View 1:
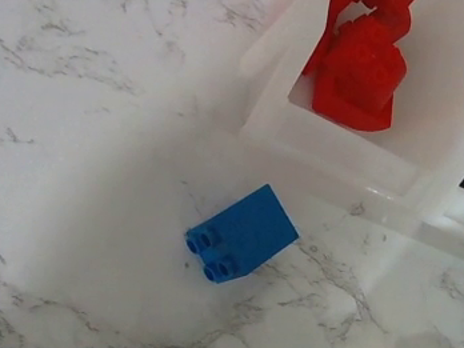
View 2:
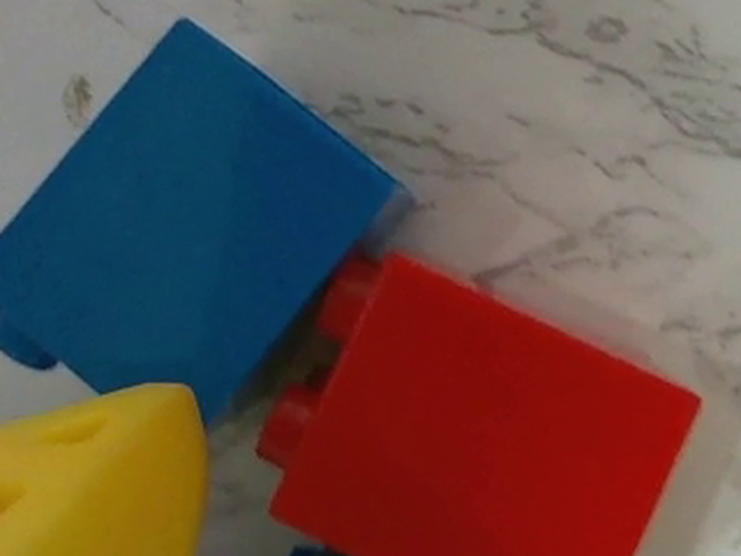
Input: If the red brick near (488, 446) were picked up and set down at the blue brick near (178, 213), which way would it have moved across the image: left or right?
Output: left
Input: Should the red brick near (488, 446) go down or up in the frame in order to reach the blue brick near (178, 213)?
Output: up
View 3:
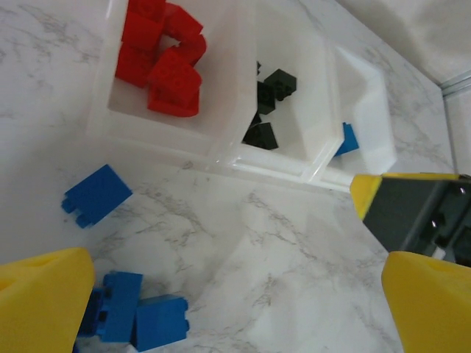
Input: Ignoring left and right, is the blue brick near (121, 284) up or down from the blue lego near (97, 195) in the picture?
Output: down
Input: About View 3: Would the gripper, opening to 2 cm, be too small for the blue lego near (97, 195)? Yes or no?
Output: Yes.
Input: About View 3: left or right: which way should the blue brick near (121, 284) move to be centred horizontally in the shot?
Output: right
